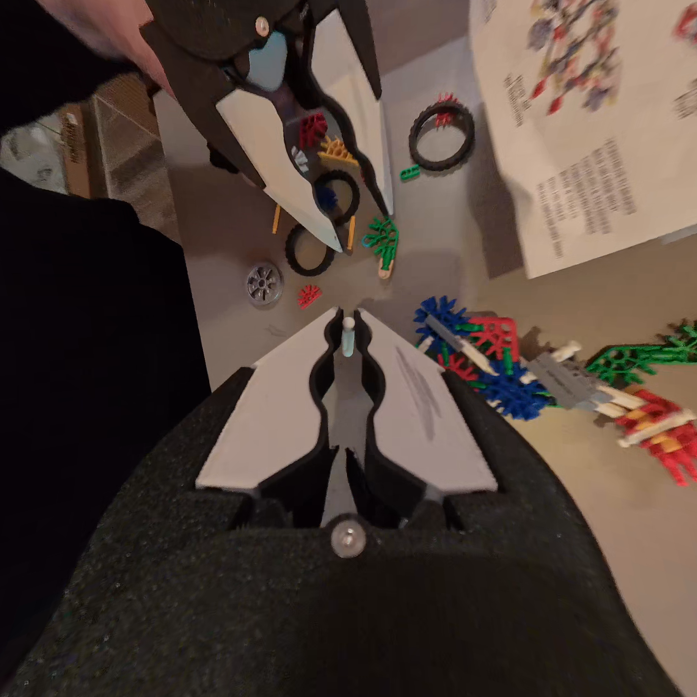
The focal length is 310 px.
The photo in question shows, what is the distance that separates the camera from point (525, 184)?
0.120 meters

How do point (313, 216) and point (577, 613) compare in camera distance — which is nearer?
point (577, 613)

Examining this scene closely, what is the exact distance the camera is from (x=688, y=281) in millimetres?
167

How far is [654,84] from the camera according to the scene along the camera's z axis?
8.6 cm

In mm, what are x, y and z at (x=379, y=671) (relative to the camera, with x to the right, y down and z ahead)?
(4, 41, 39)

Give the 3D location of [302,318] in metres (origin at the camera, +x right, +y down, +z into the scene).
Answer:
(-0.039, -0.026, 0.260)

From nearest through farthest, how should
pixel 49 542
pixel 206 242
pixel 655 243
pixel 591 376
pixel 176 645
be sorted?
1. pixel 176 645
2. pixel 591 376
3. pixel 655 243
4. pixel 49 542
5. pixel 206 242

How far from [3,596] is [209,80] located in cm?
31.0

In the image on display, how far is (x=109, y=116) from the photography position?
6.282 feet

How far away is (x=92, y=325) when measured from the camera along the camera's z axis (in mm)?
240

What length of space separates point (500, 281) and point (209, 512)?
0.680ft

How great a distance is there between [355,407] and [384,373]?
151 mm

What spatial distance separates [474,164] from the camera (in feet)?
0.687

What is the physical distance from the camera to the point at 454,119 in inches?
8.42

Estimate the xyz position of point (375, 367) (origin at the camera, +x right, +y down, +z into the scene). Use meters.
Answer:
(0.009, 0.006, 0.100)

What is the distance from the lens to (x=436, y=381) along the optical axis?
0.091 metres

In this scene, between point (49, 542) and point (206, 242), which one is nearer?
point (49, 542)

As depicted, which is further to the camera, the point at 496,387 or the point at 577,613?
the point at 496,387

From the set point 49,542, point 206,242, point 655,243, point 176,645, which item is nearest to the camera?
point 176,645

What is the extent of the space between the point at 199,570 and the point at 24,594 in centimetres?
26.2

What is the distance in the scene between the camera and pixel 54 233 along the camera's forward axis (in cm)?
24.9

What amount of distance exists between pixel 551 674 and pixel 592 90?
15.0 centimetres

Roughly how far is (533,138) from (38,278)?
1.033ft
